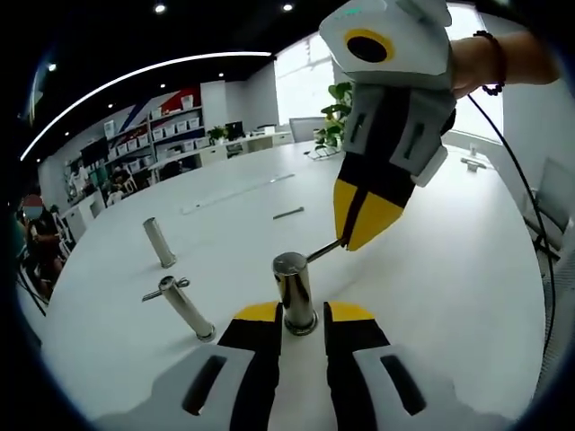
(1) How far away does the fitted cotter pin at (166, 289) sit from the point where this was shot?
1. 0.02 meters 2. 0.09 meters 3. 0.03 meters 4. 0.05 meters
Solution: 2.
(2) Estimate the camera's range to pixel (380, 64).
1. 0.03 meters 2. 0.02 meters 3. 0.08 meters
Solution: 3.
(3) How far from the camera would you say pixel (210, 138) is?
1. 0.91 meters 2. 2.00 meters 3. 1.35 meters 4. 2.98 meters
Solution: 4.
